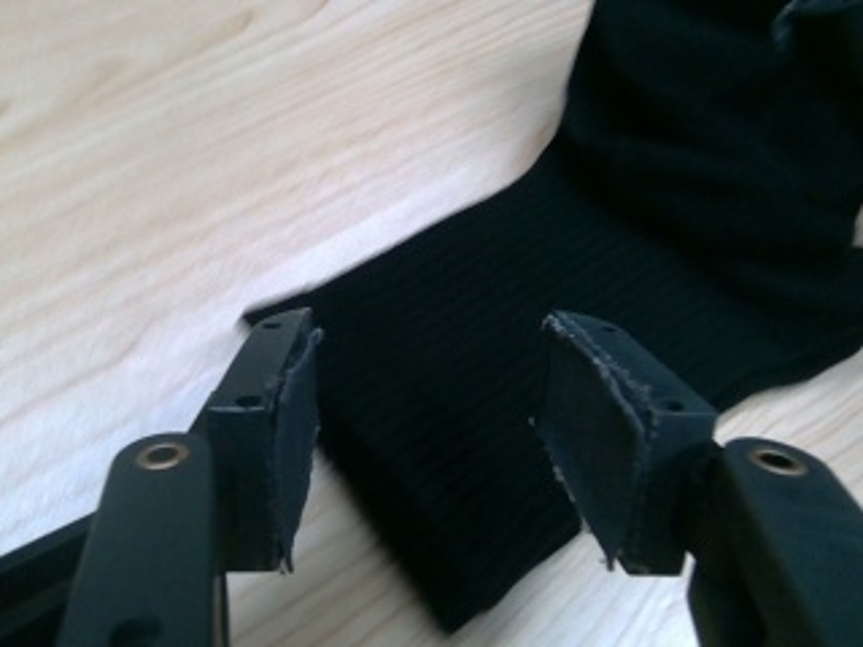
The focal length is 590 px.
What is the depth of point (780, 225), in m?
0.15
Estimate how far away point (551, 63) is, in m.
0.20
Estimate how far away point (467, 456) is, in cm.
13.0
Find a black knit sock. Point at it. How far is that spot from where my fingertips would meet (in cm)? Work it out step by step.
Where the fingertips would meet: at (425, 362), depth ≈ 11.4 cm
Black knit sock: at (670, 227), depth ≈ 15.5 cm
Forward = object depth − fingertip depth = 15.5 − 11.4 = 4.1 cm
Right of the fingertips ≈ 6.9 cm
Down from the fingertips ≈ -3.3 cm
Distance = √(forward² + right² + down²) = √(4.1² + 6.9² + (-3.3)²) = 8.7 cm
